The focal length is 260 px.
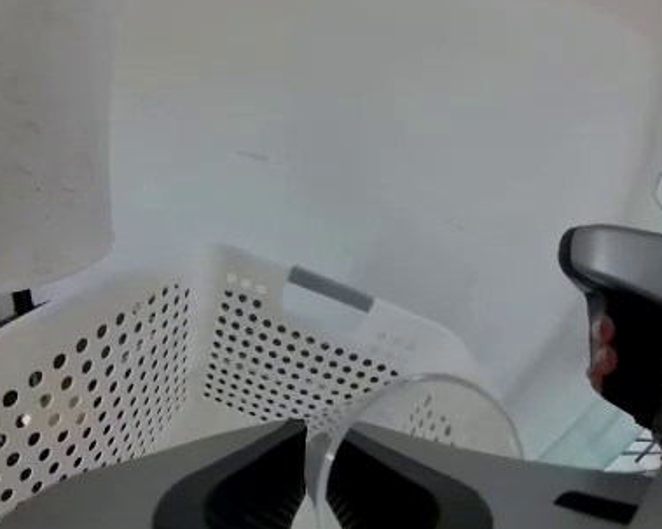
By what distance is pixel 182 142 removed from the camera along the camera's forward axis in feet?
1.565

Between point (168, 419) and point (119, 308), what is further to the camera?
point (168, 419)

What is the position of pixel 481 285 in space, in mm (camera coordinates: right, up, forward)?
(356, -45, 583)

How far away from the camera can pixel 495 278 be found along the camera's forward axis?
0.577 m

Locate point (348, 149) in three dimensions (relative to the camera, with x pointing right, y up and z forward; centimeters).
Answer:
(3.5, 22.2, 49.0)

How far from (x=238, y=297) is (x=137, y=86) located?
56.4 cm

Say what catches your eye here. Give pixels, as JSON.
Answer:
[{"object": "clear cup", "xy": [425, 397]}]

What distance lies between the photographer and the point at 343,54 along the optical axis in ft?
1.412

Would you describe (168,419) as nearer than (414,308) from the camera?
Yes

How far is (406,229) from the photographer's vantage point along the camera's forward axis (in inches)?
21.31

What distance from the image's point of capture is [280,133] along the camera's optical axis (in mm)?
479

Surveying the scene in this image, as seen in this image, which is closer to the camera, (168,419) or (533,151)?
(168,419)

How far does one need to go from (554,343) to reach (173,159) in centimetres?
109.4

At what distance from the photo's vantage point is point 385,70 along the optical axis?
0.440 metres

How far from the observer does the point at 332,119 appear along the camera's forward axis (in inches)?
18.56

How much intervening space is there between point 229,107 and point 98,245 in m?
0.425

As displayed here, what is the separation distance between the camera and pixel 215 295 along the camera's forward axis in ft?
0.799

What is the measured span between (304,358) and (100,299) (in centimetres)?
18.9
